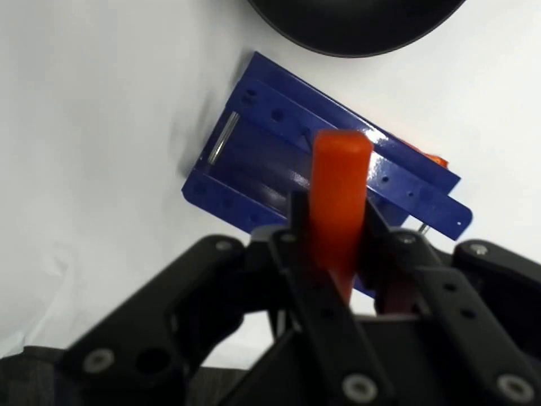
From where the camera stands, is the point at (404, 232) or the bowl at pixel (354, 34) closer?
a. the bowl at pixel (354, 34) b. the point at (404, 232)
b

Depth of the point at (288, 388) from the viewer?
a. 0.016 m b. 0.027 m c. 0.045 m d. 0.075 m
d

Quick one: depth of the point at (386, 194)?
a. 0.182 m b. 0.704 m c. 0.358 m
c

Am I right that the point at (7, 145) is closer to the camera than the point at (292, 320), or not?
a. No b. Yes
a

Along the viewing direction, how far away is the point at (433, 71)?
a. 0.680 m b. 0.389 m c. 1.189 m
b

Along the viewing direction, how far away is the point at (142, 243)?
a. 0.087 m b. 0.190 m c. 0.414 m d. 0.040 m
c

How much is the distance from the point at (433, 71) to the bowl at pixel (354, 34)?
a. 0.023 m b. 0.048 m c. 0.096 m
c

